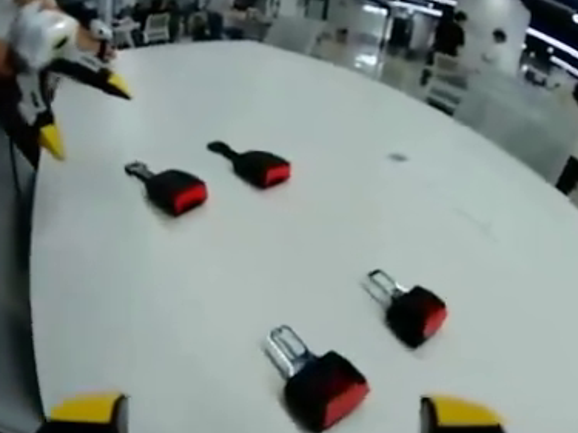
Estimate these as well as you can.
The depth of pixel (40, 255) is 0.27 metres.
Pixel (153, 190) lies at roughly 0.36 metres from the camera.
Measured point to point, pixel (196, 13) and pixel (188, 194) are 5.38 metres apart.
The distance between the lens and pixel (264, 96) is 0.79 metres.
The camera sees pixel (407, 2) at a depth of 4.27 metres.
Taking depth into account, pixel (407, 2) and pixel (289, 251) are 5.70 metres apart.
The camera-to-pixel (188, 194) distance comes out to 0.35 metres.
